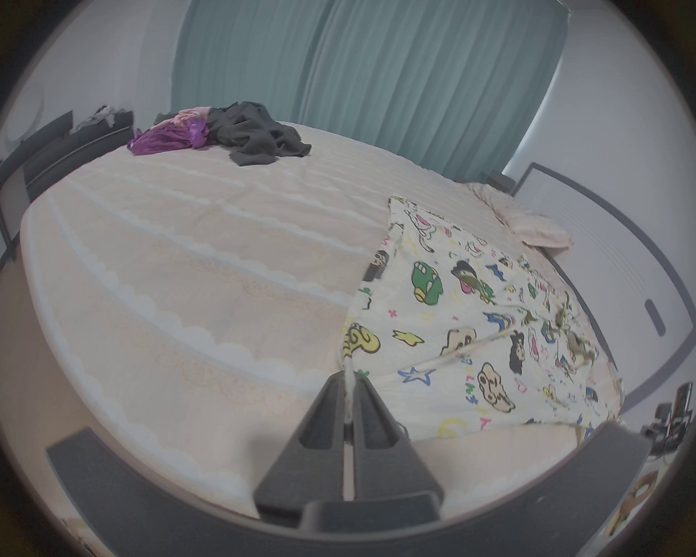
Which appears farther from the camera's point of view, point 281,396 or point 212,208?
point 212,208

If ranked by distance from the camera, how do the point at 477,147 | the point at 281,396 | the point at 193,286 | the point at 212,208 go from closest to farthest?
1. the point at 281,396
2. the point at 193,286
3. the point at 212,208
4. the point at 477,147

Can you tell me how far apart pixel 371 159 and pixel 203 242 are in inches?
27.99

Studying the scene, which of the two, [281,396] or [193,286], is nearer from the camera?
[281,396]

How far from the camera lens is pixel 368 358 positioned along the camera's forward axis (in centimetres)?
11.5

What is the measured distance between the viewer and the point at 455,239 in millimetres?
320

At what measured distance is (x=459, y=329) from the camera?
150 millimetres

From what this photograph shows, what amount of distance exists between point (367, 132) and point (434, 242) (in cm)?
144.2

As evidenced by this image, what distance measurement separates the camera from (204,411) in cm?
7.8

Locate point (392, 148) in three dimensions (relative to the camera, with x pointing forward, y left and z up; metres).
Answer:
(1.289, -0.362, 1.036)

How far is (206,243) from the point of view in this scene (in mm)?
160

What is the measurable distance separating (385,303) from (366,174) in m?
0.45

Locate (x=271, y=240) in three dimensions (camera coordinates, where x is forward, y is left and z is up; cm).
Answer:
(19.1, 8.1, 4.1)

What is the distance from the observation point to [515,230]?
63.1 centimetres

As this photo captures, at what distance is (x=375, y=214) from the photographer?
0.986ft

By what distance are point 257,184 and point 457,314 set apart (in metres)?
0.33

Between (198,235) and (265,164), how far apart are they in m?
0.27

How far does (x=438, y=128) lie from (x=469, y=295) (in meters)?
1.59

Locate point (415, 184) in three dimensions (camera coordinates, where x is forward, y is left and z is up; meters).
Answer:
(0.585, -0.234, 0.324)

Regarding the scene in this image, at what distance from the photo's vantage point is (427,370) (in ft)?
0.38

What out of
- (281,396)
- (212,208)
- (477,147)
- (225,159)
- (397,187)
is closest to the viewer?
(281,396)

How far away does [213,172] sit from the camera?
0.27m

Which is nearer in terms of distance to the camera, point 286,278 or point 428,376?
point 428,376
